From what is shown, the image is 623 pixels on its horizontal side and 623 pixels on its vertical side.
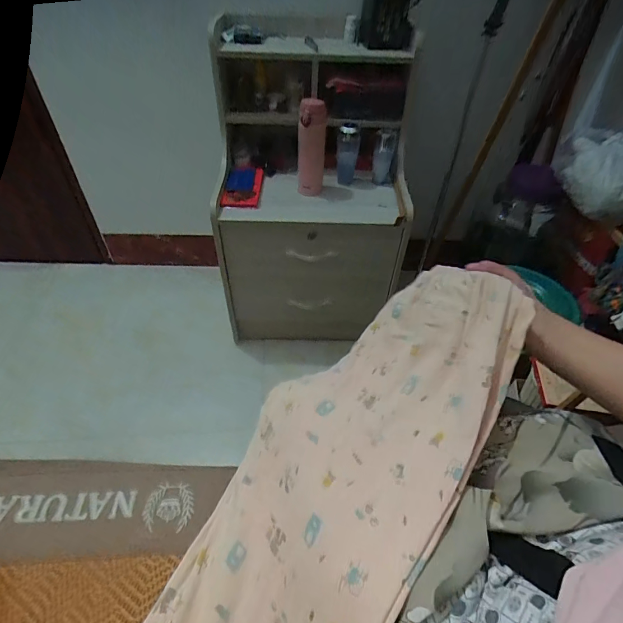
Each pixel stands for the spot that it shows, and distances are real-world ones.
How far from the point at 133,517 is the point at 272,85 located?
107.3 cm

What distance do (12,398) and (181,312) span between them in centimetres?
54.5

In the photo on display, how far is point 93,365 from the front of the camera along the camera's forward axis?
4.091ft

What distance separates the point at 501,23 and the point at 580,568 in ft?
2.767

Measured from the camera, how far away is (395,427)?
1.409 feet

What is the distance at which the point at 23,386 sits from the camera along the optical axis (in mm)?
1183

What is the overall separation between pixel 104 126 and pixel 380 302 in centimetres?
101.0

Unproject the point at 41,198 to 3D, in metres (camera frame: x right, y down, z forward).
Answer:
(-0.999, -0.421, 1.443)

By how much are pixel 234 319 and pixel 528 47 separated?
3.441 feet

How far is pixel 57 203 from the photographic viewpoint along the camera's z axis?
1.448 metres

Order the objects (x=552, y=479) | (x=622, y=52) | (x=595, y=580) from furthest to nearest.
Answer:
(x=622, y=52)
(x=552, y=479)
(x=595, y=580)

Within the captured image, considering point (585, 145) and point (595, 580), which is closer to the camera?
point (595, 580)

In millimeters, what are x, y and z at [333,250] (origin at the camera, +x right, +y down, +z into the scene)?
(58, -161, 1021)

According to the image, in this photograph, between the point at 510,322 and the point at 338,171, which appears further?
the point at 338,171

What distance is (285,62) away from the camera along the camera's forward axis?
96.3 cm

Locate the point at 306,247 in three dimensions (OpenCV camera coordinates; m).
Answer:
(-0.012, -0.168, 1.016)

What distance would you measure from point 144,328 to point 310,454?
1059 mm

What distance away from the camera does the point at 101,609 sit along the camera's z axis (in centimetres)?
39.4

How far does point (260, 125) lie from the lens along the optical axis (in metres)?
1.033

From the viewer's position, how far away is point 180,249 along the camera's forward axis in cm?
155.5

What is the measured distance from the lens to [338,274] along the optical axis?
1.111 meters

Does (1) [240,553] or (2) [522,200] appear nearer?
(1) [240,553]

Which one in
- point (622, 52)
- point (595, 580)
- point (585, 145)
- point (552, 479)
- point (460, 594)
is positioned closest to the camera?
point (595, 580)
